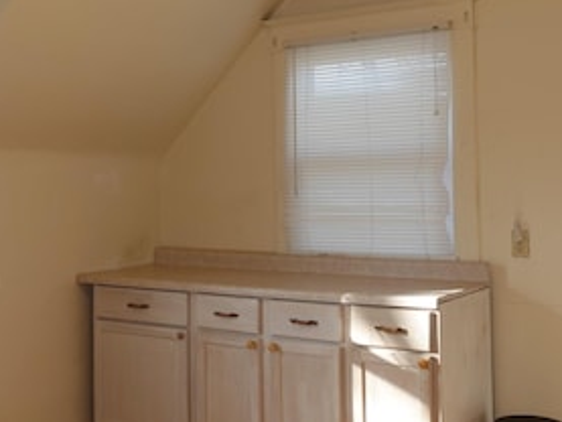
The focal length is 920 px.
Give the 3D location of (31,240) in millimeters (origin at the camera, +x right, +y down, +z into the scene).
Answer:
(-1141, 134, 4154)

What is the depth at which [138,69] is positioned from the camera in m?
4.16

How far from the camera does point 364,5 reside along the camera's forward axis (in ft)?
14.0

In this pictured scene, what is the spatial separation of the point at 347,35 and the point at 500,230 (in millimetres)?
1121

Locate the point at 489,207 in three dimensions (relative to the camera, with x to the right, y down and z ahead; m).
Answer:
(0.89, -0.02, 4.03)

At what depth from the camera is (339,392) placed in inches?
148

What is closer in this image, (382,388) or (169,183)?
(382,388)

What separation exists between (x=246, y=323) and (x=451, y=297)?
0.88 meters

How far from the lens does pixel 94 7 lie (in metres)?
3.62

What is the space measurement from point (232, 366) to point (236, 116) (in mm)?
1331

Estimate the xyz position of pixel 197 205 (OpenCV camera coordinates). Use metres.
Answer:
(-0.44, -0.03, 4.81)

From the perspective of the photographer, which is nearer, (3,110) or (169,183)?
(3,110)

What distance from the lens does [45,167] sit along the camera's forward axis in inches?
167

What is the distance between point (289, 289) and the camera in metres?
3.88

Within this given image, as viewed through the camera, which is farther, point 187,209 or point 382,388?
point 187,209

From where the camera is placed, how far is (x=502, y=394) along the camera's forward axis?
4.03 m

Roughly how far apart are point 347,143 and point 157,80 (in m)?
0.95

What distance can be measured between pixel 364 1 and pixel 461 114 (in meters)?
0.72

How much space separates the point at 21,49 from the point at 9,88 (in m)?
0.20

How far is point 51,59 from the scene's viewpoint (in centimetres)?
371

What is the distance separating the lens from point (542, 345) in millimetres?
3934
